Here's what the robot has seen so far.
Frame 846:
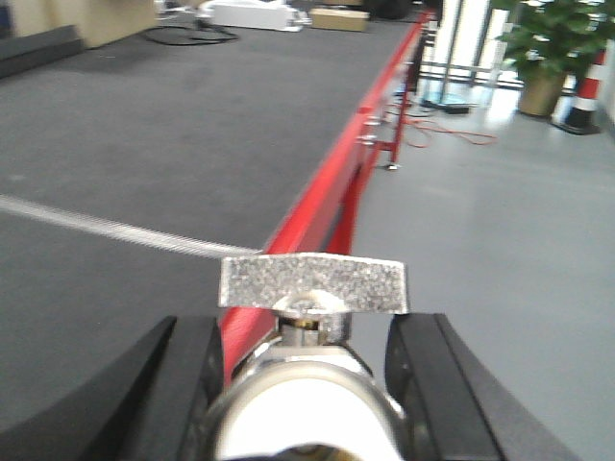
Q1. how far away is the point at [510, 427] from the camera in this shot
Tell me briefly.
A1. 76 millimeters.

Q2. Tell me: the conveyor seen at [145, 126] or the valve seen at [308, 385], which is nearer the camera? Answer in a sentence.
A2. That's the valve.

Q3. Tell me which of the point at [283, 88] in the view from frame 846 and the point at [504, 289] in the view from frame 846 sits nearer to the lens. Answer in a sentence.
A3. It looks like the point at [283, 88] in the view from frame 846 is nearer.

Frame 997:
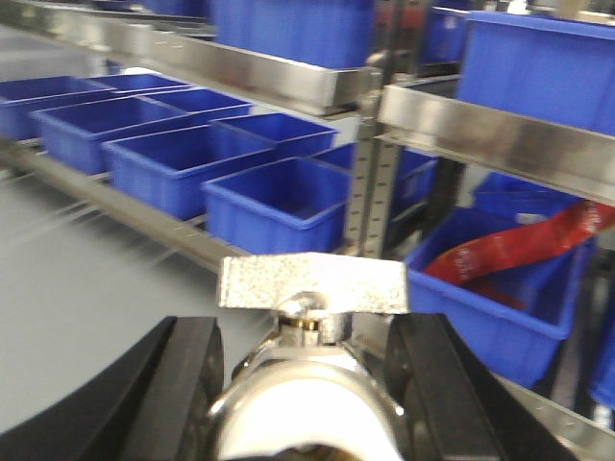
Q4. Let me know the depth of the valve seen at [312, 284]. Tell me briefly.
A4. Approximately 101 millimeters.

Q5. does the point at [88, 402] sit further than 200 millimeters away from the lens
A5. no

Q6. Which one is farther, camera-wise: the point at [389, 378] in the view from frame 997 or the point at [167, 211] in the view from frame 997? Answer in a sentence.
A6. The point at [167, 211] in the view from frame 997 is the farther one.

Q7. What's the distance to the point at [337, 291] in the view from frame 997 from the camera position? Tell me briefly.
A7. Depth: 101 millimeters.

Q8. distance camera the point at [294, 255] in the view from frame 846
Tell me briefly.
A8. Roughly 114 millimeters from the viewpoint.

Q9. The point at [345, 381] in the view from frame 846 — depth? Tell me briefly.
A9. Roughly 96 millimeters from the viewpoint.

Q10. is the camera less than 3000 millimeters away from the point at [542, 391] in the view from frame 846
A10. yes

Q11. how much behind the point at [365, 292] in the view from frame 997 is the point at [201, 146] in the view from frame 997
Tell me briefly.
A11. 1692 millimeters more distance.

